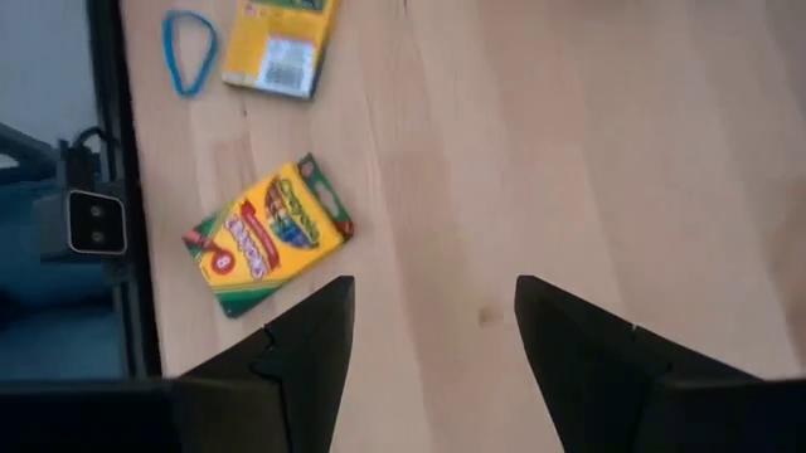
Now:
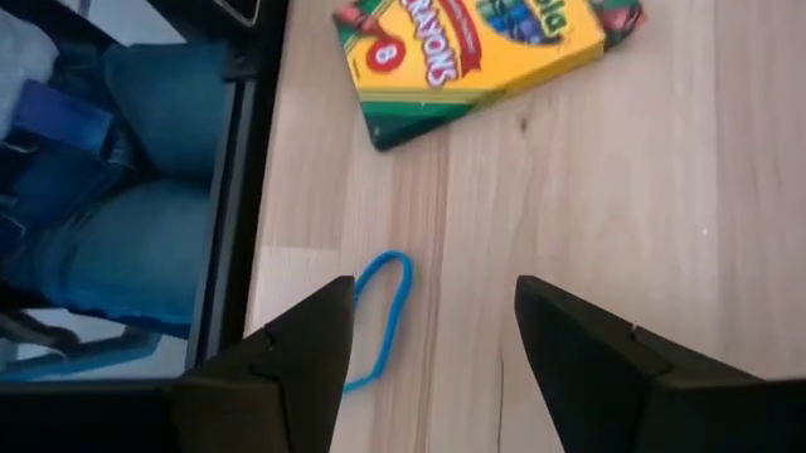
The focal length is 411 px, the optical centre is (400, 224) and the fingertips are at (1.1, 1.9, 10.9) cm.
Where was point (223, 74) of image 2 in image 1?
[108, 282]
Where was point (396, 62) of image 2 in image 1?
[230, 266]
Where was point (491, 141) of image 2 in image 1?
[296, 301]
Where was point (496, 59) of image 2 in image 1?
[287, 259]
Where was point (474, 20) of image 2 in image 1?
[270, 236]
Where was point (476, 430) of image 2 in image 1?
out of view
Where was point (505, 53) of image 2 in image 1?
[291, 255]
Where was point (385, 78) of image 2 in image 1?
[226, 277]
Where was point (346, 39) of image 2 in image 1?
[196, 254]
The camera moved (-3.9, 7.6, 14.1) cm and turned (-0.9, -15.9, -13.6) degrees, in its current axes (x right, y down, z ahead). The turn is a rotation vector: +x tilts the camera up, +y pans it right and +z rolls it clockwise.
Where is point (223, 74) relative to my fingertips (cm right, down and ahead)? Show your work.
In image 1: (108, 282)
Lens distortion: small
Corrected for the turn = (108, 282) rotated by (0.9, 15.9, 13.6) degrees = (250, 220)
Parallax in y = 220 − 74 = 146 px
Pixels from centre = 220 − 224 = -4 px
Depth = (focal length × move down − pixels from centre × move ahead) ÷ parallax = (411 × 7.6 − (-4) × 14.1) ÷ 146 = (3123.6 − (-56.4)) ÷ 146 = 3180 ÷ 146 = 21.8 cm
Right of the camera = (x − centre x) × depth ÷ focal length = (223 − 400) × 21.8 ÷ 411 = -9.4 cm
Down from the camera = (y − centre y) × depth ÷ focal length = (74 − 224) × 21.8 ÷ 411 = -8.0 cm
From the fingertips = (right, down, depth) − fingertips = (-9.4, -8.0, 21.8) − (1.1, 1.9, 10.9) = (-10.5, -9.9, 10.9) cm
Between the fingers? no
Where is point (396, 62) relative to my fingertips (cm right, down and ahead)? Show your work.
In image 1: (230, 266)
Lens distortion: small
Corrected for the turn = (230, 266) rotated by (0.9, 15.9, 13.6) degrees = (348, 231)
Parallax in y = 231 − 62 = 169 px
Pixels from centre = 231 − 224 = 7 px
Depth = (focal length × move down − pixels from centre × move ahead) ÷ parallax = (411 × 7.6 − 7 × 14.1) ÷ 169 = (3123.6 − 98.7) ÷ 169 = 3024.9 ÷ 169 = 17.9 cm
Right of the camera = (x − centre x) × depth ÷ focal length = (396 − 400) × 17.9 ÷ 411 = -0.2 cm
Down from the camera = (y − centre y) × depth ÷ focal length = (62 − 224) × 17.9 ÷ 411 = -7.1 cm
From the fingertips = (right, down, depth) − fingertips = (-0.2, -7.1, 17.9) − (1.1, 1.9, 10.9) = (-1.3, -9.0, 7.0) cm
Between the fingers? no
